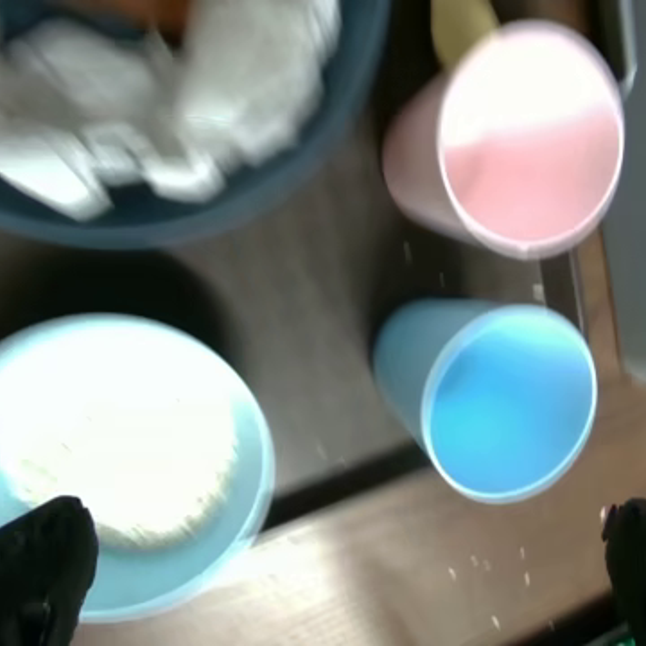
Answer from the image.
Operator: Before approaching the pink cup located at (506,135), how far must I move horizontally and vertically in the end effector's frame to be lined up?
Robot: Shift 7.0 centimeters to the right and 3.4 centimeters up.
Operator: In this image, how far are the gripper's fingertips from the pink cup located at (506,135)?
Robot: Close to 21.1 centimeters.
